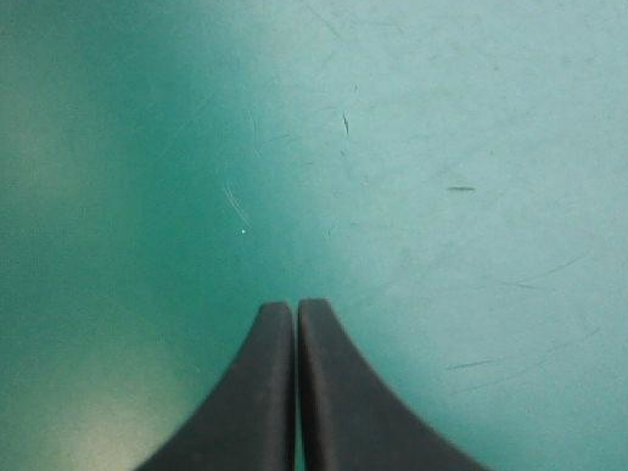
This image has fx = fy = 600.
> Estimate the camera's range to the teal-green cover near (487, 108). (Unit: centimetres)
23.9 cm
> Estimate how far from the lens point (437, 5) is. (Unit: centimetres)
24.9 cm
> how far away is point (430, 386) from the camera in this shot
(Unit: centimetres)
22.1 cm
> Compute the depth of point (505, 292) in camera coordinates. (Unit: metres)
0.225 m
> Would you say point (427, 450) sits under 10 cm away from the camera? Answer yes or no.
yes
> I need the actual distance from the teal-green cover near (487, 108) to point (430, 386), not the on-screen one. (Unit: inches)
4.3 in
